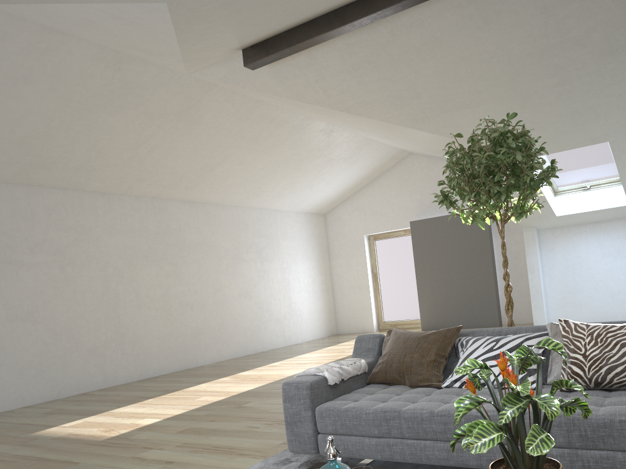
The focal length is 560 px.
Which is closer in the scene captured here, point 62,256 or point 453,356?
point 453,356

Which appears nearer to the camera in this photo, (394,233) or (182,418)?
(182,418)

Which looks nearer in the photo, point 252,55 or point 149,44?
point 149,44

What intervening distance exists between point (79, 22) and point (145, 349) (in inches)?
199

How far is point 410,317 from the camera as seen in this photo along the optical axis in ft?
38.6

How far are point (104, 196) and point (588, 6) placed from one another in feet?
21.6

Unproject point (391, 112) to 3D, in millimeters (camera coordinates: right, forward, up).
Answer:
(958, 6858, 1484)

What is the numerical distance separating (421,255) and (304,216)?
276 centimetres

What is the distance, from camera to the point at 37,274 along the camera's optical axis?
733 cm

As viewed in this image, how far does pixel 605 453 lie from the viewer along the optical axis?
2.07 metres

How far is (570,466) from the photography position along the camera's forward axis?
2.14 meters

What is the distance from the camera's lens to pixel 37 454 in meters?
4.31

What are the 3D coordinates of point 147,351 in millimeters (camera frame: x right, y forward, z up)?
(-2488, 8458, -1768)

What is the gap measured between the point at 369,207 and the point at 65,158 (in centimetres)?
657

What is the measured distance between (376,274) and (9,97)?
8.02 metres

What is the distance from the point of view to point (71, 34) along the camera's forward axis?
5.60 metres

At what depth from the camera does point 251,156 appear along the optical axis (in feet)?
29.8

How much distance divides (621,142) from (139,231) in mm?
6852

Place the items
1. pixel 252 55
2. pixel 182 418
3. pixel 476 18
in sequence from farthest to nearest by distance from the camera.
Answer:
1. pixel 252 55
2. pixel 476 18
3. pixel 182 418

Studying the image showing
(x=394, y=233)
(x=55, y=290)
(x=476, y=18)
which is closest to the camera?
(x=476, y=18)

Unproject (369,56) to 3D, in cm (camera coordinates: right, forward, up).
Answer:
(61, 604, 188)

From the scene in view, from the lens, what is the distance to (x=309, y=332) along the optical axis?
11.7 meters

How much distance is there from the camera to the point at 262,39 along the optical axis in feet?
19.3
